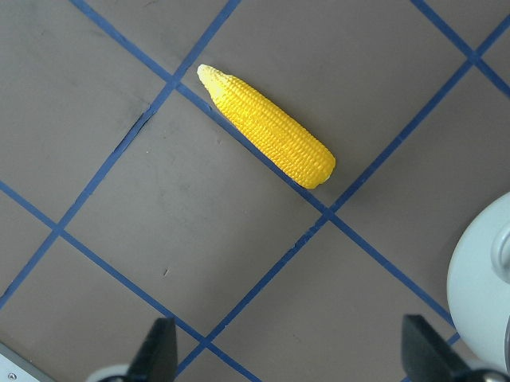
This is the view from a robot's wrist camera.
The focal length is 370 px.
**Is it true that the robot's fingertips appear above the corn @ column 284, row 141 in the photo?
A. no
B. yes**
A. no

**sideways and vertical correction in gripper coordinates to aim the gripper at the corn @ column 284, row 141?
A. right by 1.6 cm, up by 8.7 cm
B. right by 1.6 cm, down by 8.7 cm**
A. right by 1.6 cm, up by 8.7 cm

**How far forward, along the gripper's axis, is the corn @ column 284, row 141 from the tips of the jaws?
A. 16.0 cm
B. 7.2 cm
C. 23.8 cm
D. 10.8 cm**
C. 23.8 cm

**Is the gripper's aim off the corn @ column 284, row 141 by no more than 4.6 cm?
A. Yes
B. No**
B. No

